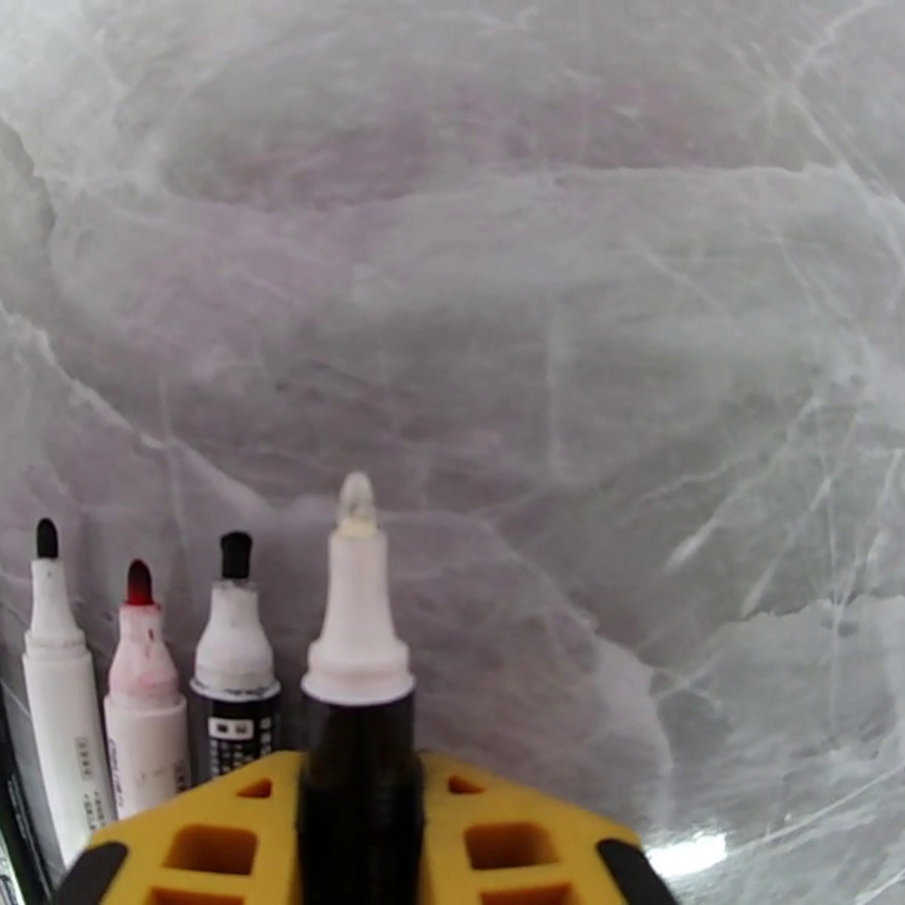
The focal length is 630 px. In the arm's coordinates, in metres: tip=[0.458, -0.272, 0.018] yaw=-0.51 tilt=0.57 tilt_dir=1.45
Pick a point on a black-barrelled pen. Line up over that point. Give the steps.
Black-barrelled pen: at (359, 654)
Where the gripper would land: (382, 777)
Offset right in the image ≈ 0.001 m
Offset up in the image ≈ 0.026 m
Image right, in the arm's axes = (cos(yaw), sin(yaw)) = (cos(-0.51), sin(-0.51)) = (0.873, -0.488)
Image up, in the arm's axes = (-sin(yaw), cos(yaw)) = (0.488, 0.873)
Move = offset right * image right + offset up * image up = 0.001 * (0.873, -0.488) + 0.026 * (0.488, 0.873) = (0.014, 0.022) m
Goal = tip + move = (0.458, -0.272) + (0.014, 0.022) = (0.472, -0.250) m
Distance to move = sqrt(0.014^2 + 0.022^2) = 0.026 m
Lined up before moving (within 0.02 m)? 0.026 >= 0.02, so no
